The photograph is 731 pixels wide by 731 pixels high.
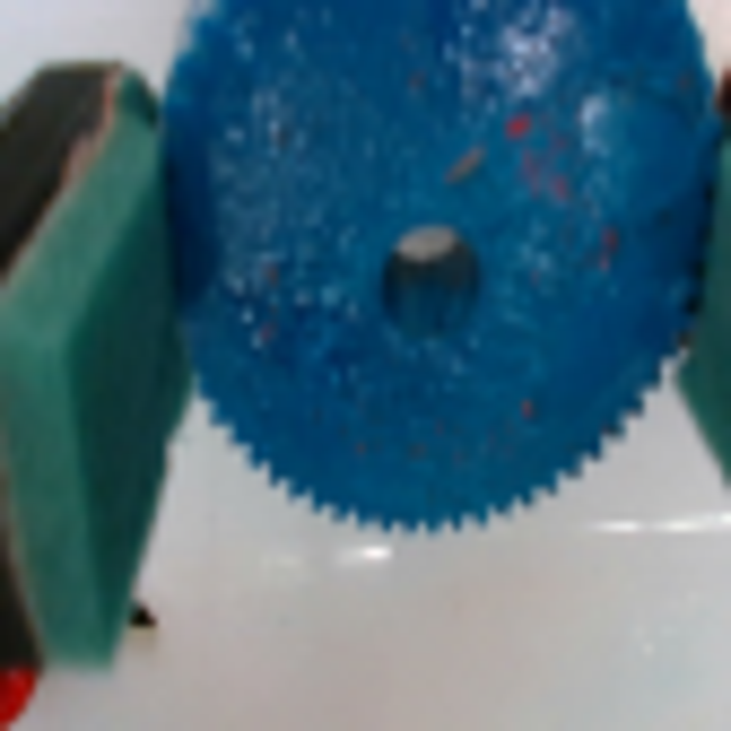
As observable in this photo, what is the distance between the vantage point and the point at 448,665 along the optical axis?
0.362 meters

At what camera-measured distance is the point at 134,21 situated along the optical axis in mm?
287

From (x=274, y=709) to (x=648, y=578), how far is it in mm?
239

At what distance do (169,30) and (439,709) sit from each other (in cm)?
41.0

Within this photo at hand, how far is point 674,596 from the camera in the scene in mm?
350

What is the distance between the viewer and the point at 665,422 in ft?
1.044

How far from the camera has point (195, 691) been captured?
0.372m

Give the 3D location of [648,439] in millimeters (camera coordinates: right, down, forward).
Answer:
(143, 38, 321)

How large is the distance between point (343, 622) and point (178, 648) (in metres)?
0.101

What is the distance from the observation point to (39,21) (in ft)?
0.929

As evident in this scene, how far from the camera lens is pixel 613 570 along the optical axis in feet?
1.124

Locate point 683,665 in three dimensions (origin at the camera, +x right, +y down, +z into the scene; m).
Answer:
(0.196, 0.188, 0.368)

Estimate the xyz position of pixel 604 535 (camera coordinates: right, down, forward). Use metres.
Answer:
(0.127, 0.091, 0.336)

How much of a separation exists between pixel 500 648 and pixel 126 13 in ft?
1.290

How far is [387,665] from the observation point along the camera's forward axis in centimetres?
36.2

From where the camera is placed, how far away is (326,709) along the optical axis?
14.85 inches

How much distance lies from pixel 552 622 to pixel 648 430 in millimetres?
124

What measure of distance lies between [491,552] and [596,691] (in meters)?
0.135
